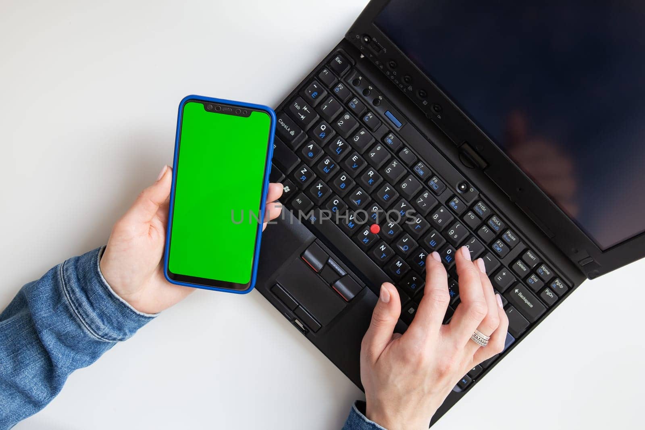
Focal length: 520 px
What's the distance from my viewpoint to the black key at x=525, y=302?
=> approximately 418 millimeters
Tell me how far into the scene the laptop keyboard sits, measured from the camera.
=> approximately 415 millimeters
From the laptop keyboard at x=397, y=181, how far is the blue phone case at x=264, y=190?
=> approximately 106 millimeters
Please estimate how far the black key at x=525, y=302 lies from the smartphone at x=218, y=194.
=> approximately 260 millimeters
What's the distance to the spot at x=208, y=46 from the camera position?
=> approximately 455 millimeters
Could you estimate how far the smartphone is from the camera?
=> approximately 409 millimeters
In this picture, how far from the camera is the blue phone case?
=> approximately 402 millimeters
